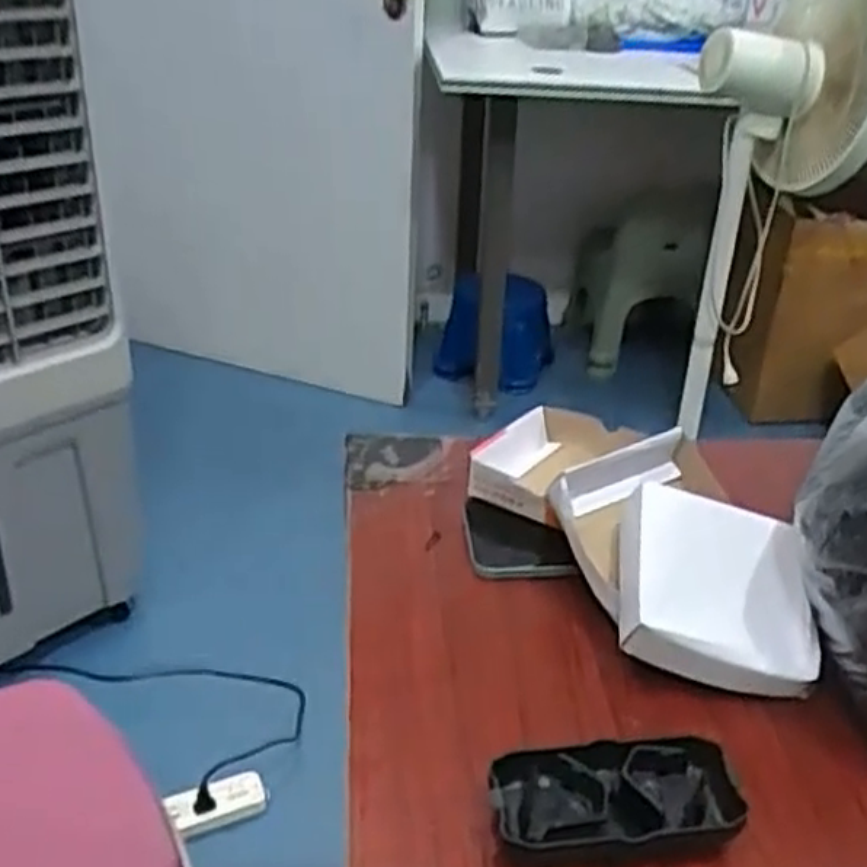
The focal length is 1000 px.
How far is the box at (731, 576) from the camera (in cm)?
54.5
